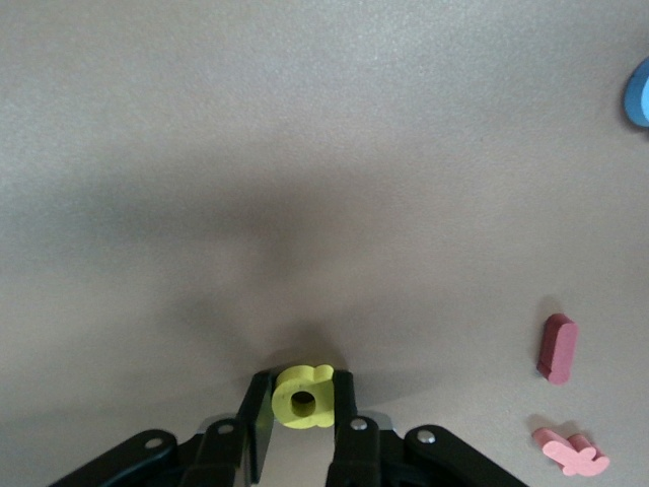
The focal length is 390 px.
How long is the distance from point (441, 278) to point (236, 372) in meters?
0.087

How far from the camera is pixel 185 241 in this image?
137mm

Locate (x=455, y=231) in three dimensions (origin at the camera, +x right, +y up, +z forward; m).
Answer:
(0.046, 0.006, 0.141)

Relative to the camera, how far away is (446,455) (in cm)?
10.1

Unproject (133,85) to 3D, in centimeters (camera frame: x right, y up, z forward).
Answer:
(-6.0, 5.0, 12.0)

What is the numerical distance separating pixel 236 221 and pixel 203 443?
0.227ft

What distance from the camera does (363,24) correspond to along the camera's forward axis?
11.8 centimetres

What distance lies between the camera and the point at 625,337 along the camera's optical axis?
0.525ft

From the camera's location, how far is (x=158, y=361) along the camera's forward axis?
0.151 m

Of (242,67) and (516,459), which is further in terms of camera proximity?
(516,459)

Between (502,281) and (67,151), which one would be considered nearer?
(67,151)

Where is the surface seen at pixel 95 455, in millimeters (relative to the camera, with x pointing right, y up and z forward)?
(-97, -87, 164)

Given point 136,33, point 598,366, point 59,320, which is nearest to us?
point 136,33

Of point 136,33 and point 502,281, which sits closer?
point 136,33

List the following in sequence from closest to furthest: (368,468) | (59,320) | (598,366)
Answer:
(368,468)
(59,320)
(598,366)

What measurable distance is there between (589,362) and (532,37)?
0.425 feet

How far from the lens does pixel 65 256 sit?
0.136 m

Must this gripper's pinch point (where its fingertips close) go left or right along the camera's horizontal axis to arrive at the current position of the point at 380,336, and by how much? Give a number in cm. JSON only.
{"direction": "right", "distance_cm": 3.1}

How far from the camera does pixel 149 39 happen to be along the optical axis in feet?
0.382

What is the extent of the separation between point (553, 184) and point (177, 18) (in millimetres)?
134

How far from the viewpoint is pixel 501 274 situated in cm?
14.8

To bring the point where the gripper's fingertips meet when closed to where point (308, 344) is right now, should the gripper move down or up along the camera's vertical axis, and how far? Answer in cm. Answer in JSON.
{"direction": "up", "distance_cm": 2.5}

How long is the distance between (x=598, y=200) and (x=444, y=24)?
8.3 cm

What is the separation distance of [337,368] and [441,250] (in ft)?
0.204

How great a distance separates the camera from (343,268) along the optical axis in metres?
0.143

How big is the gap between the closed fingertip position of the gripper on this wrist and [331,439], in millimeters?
24

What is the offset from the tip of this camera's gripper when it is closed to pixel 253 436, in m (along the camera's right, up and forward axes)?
(-0.013, 0.002, -0.040)
